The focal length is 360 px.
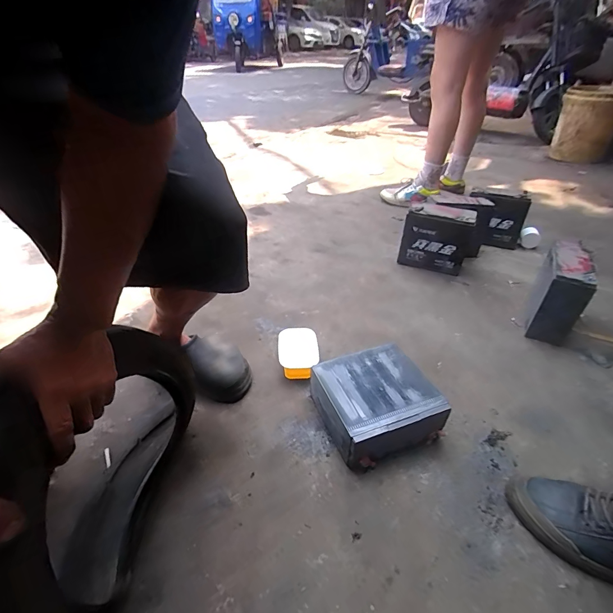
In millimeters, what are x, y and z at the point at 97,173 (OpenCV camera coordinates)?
(-188, -119, 321)

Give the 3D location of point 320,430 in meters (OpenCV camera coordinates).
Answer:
(0.025, 0.222, 0.640)

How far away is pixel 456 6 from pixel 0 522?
4.973 feet

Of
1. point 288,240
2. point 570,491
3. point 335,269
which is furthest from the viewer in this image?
point 288,240

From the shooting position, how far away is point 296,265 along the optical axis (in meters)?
1.12

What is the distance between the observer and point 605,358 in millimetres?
777

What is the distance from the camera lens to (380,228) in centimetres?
137.3

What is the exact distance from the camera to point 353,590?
452mm

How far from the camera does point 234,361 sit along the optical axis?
721mm

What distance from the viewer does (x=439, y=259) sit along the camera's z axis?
106.9 cm

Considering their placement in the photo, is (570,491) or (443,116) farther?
(443,116)

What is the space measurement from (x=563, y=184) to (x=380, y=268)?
1.26 meters

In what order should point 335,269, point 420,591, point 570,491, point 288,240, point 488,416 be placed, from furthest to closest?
point 288,240
point 335,269
point 488,416
point 570,491
point 420,591

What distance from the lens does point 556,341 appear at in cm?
82.3

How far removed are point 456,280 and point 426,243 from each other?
0.15 m

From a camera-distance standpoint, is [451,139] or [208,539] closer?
[208,539]

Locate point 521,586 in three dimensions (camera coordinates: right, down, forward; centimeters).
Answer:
(27.5, 35.9, 45.8)

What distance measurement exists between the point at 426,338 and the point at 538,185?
1408 millimetres

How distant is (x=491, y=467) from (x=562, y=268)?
46.9 centimetres

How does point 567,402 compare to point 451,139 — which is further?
point 451,139

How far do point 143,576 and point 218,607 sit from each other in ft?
0.36

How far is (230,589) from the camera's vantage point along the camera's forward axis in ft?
1.49

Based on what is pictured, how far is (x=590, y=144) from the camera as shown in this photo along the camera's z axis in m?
2.03
